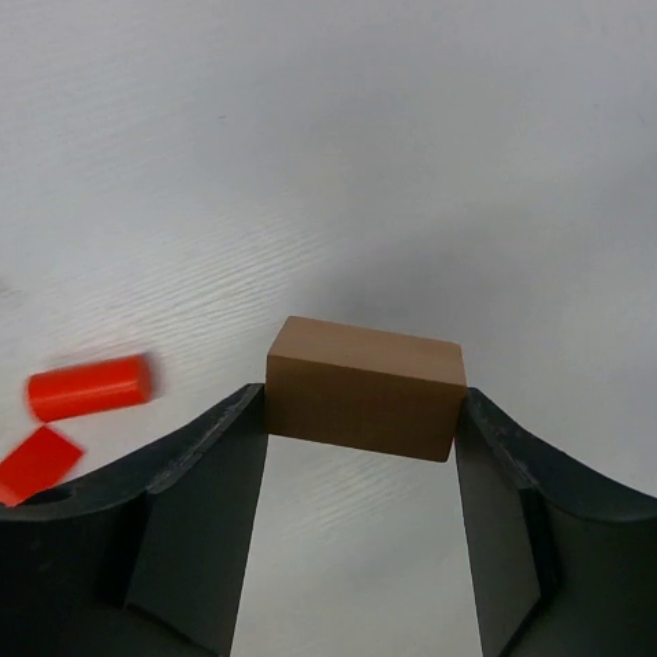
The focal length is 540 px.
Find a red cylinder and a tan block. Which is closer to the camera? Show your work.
Red cylinder: pixel (88, 389), depth ≈ 24.9 cm
Tan block: pixel (349, 386), depth ≈ 13.8 cm
Depths: 13.8 < 24.9
Closer to the camera: tan block
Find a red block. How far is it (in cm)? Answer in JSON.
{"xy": [39, 464], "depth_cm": 25.7}
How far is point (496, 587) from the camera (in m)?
0.10
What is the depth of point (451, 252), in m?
0.29
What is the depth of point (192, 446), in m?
0.10
